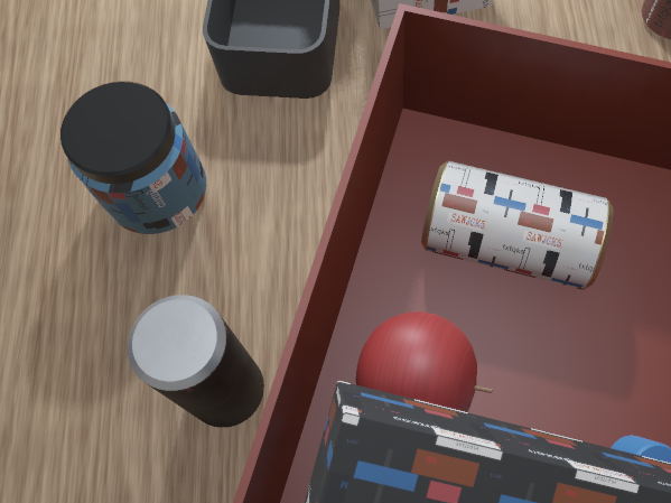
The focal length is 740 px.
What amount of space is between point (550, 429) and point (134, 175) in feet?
1.067

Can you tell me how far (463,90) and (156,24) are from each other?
0.278m

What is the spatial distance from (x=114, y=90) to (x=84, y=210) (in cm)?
11.6

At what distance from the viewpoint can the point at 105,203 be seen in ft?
1.744

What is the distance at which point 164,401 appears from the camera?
52.9 cm

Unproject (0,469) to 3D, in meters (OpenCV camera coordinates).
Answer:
(-0.225, 0.147, 0.520)

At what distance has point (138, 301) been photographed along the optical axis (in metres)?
0.558

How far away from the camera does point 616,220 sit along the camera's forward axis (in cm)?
55.0

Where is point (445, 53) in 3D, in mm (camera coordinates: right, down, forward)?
(77, -139, 519)

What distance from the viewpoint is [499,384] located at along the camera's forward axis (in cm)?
51.1

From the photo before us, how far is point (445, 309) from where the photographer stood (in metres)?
0.534

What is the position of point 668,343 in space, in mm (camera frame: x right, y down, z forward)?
(236, 65, 512)

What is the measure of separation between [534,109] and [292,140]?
0.191 meters

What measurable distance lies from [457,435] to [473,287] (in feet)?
0.709

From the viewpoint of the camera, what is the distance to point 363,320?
536 millimetres

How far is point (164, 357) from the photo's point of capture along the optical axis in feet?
1.315

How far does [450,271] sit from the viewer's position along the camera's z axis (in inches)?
21.46
